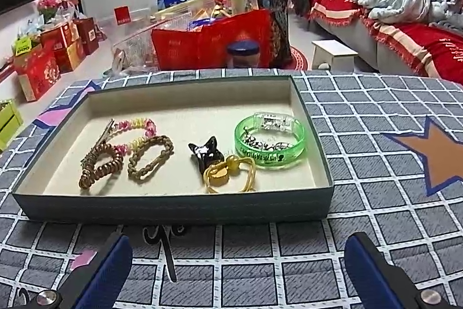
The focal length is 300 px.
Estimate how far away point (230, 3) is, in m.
1.057
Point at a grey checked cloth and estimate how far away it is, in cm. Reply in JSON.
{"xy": [267, 294], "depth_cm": 18.2}
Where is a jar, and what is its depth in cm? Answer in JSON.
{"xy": [243, 51], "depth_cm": 72.9}
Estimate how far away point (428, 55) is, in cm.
93.9
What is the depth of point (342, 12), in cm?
166.4
